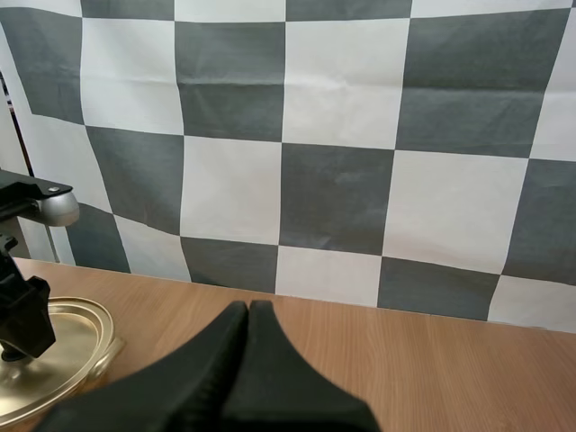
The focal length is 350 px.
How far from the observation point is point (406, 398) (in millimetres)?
386

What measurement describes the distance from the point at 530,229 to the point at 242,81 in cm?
42.7

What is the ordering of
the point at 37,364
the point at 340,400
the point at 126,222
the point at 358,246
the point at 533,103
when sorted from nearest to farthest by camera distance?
1. the point at 340,400
2. the point at 37,364
3. the point at 533,103
4. the point at 358,246
5. the point at 126,222

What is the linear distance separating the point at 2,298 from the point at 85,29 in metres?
0.411

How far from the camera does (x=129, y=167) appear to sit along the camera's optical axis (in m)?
0.557

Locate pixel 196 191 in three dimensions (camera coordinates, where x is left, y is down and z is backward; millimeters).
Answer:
(146, -44, -543)

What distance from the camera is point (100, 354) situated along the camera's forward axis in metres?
0.341

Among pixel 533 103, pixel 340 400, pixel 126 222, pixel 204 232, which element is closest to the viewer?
pixel 340 400

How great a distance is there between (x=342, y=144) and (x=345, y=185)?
0.058 meters

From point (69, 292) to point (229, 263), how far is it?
0.833 ft

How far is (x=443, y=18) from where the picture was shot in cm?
39.6

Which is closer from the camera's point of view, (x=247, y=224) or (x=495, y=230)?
(x=495, y=230)

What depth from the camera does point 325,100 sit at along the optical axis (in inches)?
18.46

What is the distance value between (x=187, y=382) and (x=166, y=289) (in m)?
0.530

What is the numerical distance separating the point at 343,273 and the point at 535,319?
273mm

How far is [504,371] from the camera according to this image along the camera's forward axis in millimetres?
422

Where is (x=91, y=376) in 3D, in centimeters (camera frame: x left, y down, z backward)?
(18.6, 14.7, -32.3)

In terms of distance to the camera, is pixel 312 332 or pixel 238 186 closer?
pixel 312 332

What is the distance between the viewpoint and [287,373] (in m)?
0.068

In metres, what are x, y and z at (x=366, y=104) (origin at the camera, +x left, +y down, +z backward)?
(-0.100, -0.150, -0.456)

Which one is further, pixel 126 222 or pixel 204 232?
pixel 126 222

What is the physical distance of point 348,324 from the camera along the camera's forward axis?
1.613 ft

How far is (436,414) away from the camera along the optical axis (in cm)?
36.9
